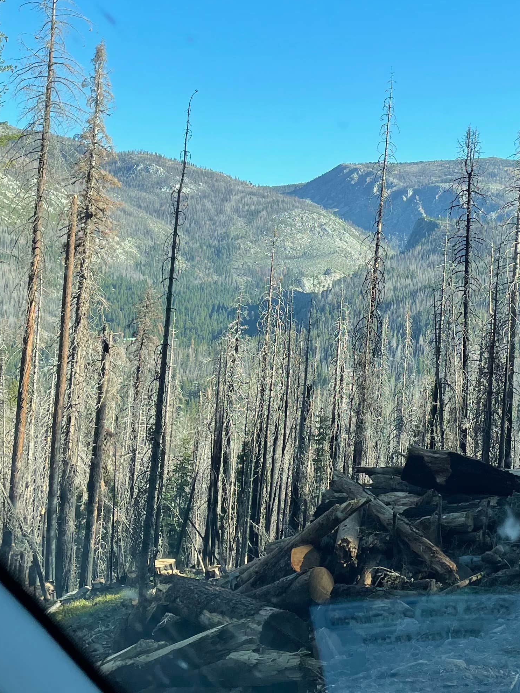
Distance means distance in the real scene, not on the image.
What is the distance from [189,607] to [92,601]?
11.0 ft

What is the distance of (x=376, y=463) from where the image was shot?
56.3 m

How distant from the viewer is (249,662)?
26.1 ft

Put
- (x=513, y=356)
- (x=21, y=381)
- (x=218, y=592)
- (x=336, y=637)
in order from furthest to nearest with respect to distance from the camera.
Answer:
(x=513, y=356) → (x=21, y=381) → (x=218, y=592) → (x=336, y=637)

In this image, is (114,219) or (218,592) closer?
(218,592)

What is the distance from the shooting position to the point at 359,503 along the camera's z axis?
13.4m

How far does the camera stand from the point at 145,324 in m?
44.2

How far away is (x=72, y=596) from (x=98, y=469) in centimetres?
1924

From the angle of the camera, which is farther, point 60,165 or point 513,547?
point 60,165

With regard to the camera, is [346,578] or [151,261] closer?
[346,578]

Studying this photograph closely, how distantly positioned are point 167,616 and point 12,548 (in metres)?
7.94

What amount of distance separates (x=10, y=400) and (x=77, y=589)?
17.2ft

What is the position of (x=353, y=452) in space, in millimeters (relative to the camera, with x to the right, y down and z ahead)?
(3913, 4322, 38090)

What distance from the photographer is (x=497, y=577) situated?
38.2 feet

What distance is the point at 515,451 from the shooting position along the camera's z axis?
7151 centimetres

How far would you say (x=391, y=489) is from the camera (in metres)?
16.3

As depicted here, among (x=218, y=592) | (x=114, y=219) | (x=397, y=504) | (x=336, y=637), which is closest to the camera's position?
(x=336, y=637)

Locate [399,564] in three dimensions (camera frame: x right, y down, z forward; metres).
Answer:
(1.92, 2.92, 12.69)

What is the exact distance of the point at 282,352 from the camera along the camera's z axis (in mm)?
57535

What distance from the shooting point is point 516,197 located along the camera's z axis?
118 feet

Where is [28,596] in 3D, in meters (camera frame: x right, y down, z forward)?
(-0.54, 0.58, 2.32)

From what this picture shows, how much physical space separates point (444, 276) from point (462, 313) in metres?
7.75

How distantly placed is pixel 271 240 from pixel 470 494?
3166cm
